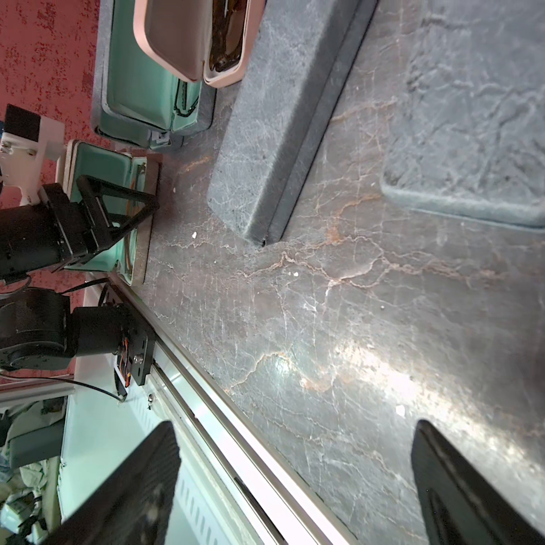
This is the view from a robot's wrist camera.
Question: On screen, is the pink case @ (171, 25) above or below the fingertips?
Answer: above

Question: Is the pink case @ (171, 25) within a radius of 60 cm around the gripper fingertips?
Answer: yes

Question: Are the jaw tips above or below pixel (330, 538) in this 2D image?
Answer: above

